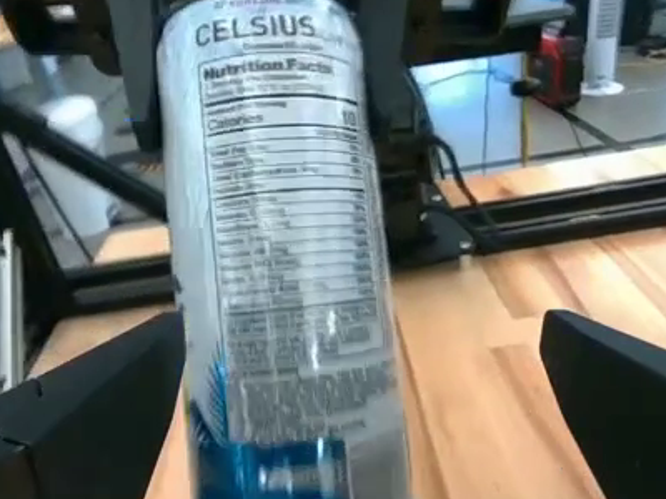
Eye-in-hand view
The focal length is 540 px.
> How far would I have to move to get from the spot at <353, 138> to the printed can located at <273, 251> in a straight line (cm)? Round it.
approx. 4 centimetres
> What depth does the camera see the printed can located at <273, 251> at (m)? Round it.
approx. 0.12 metres
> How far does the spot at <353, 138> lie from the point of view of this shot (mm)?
approx. 134 millimetres
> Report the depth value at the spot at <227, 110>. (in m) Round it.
approx. 0.13 metres
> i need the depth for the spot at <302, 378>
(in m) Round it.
approx. 0.12 metres
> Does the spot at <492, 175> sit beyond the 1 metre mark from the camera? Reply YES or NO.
NO
